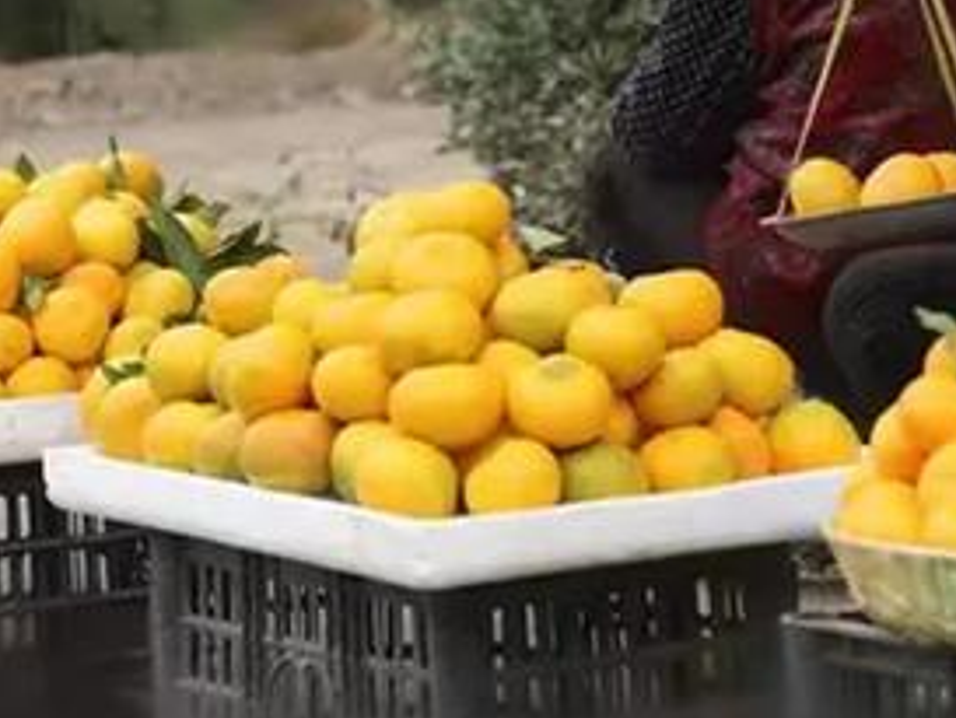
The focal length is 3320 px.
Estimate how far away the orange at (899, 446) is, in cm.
252.1
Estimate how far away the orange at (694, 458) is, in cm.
279.1
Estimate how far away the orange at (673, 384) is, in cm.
284.6
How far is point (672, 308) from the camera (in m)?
2.926
